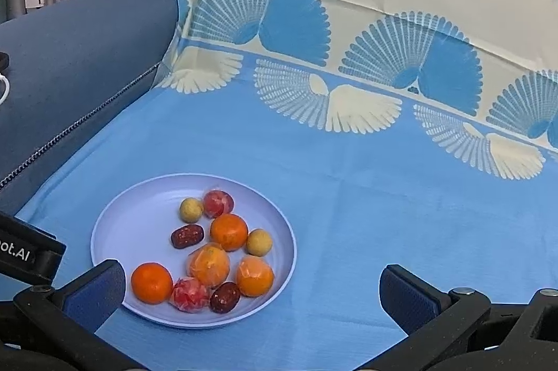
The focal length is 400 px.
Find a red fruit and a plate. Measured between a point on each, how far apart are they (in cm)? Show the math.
Red fruit: pixel (216, 201), depth: about 41.5 cm
Plate: pixel (131, 232), depth: about 39.1 cm
Difference in the image plane: about 9.3 cm
Depth difference = 41.5 - 39.1 = 2.4 cm
Total distance = sqrt(difference in the image plane^2 + depth difference^2) = sqrt(9.3^2 + 2.4^2) = 9.6 cm
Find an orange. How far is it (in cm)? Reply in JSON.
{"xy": [152, 284], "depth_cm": 31.9}
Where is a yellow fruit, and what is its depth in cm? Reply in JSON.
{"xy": [260, 244], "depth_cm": 37.9}
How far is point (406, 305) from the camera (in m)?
0.108
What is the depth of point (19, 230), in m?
0.117
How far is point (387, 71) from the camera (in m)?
0.672
